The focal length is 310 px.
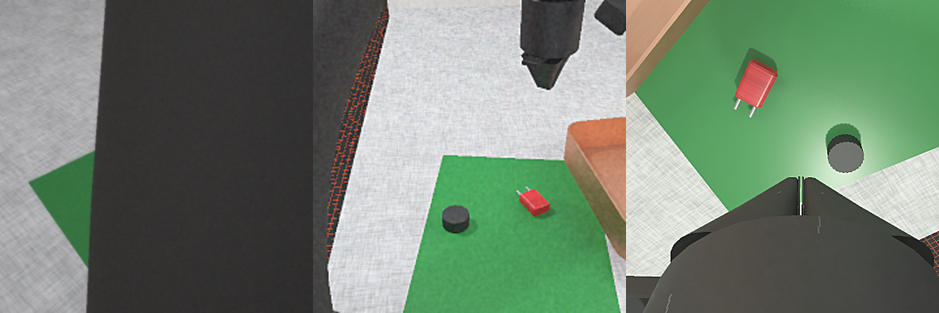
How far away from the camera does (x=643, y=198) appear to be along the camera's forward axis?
447 millimetres

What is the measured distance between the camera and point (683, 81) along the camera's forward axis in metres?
0.359

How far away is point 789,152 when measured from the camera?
0.392 m

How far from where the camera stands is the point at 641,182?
434 millimetres

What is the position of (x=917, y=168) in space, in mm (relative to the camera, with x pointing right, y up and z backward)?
(170, -15, -388)

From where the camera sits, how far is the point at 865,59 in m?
0.329

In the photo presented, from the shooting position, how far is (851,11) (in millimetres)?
308

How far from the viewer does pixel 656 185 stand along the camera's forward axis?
1.424ft

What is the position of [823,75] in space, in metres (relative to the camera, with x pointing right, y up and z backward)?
(0.045, 0.089, -0.342)

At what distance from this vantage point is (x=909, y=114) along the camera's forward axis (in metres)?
0.354

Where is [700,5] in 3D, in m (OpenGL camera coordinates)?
(-0.078, 0.145, -0.299)

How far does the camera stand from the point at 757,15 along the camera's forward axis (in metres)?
0.318
